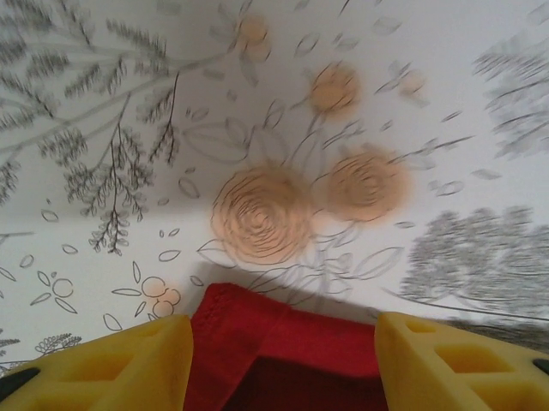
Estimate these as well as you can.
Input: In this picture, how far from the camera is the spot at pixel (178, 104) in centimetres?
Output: around 12.9 cm
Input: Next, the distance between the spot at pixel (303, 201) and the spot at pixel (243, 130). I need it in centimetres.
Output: around 3.6 cm
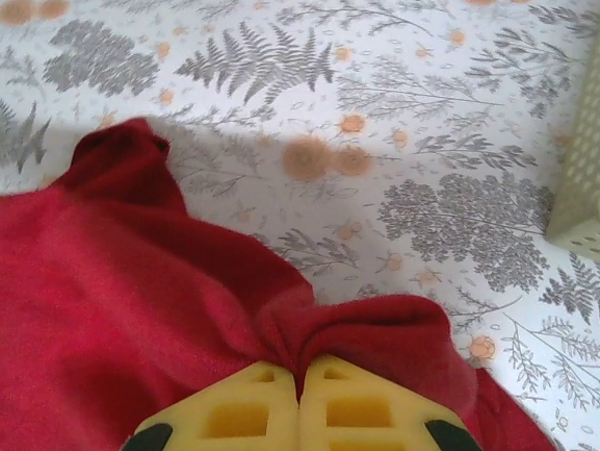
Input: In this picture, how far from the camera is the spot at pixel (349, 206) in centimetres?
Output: around 35.5 cm
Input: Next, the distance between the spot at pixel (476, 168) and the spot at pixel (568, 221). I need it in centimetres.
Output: around 8.7 cm
